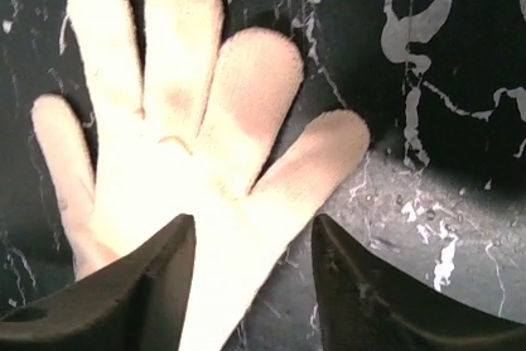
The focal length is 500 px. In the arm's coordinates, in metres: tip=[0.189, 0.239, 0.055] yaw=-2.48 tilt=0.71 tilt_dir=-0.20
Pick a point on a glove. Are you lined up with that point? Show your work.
Glove: pixel (189, 129)
Spot straight below the gripper: (296, 191)
Error right in the image ≈ -0.047 m
Error up in the image ≈ 0.015 m
Image right, in the arm's axes = (cos(yaw), sin(yaw)) = (cos(-2.48), sin(-2.48)) = (-0.789, -0.614)
Image up, in the arm's axes = (-sin(yaw), cos(yaw)) = (0.614, -0.789)
Move = error right × image right + error up × image up = -0.047 × (-0.789, -0.614) + 0.015 × (0.614, -0.789) = (0.046, 0.017) m
Target = tip + move = (0.189, 0.239) + (0.046, 0.017) = (0.235, 0.256) m
Length of the move = √(0.046² + 0.017²) = 0.049 m
Lined up (within 0.02 m)? 0.049 ≥ 0.02, so no
